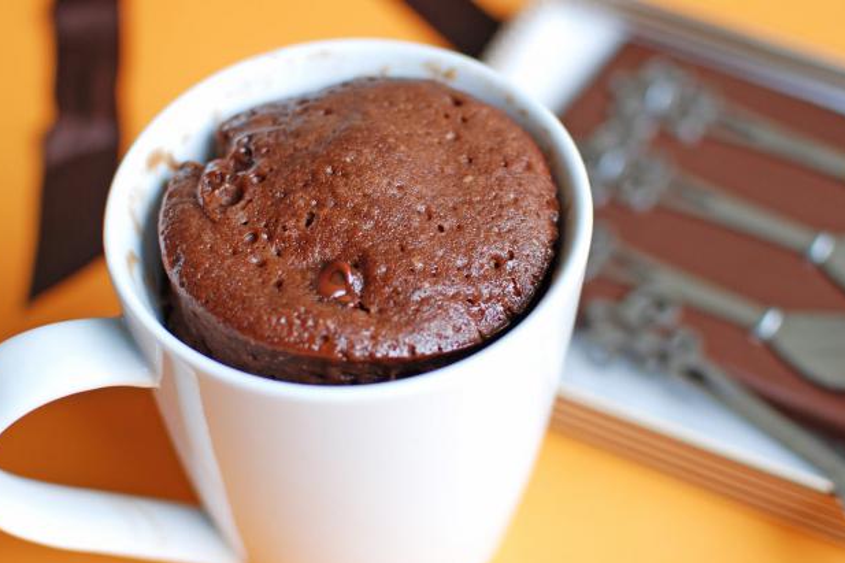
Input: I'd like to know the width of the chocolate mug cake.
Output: 2.7 inches.
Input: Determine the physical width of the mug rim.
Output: 3.3 inches.
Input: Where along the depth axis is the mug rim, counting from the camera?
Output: 9.4 inches.
